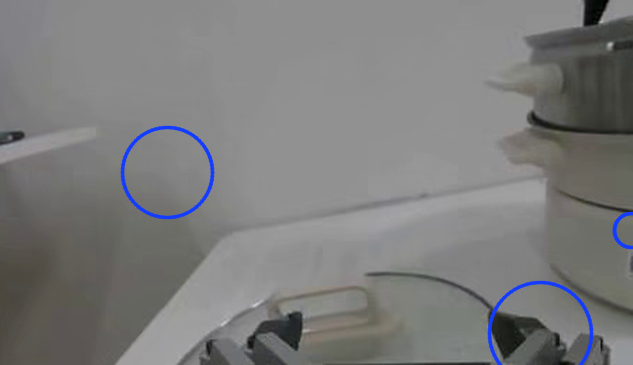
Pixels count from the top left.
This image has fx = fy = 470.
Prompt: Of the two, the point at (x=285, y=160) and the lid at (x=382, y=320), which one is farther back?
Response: point at (x=285, y=160)

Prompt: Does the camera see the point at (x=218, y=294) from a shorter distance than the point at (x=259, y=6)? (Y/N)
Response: Y.

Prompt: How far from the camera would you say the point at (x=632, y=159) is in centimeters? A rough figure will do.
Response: 30

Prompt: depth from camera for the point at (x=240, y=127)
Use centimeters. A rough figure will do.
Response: 77

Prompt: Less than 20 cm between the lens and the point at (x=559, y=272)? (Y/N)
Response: N.

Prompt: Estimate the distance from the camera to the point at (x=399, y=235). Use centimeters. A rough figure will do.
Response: 63

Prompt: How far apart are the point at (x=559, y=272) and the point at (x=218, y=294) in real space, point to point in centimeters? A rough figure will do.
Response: 39

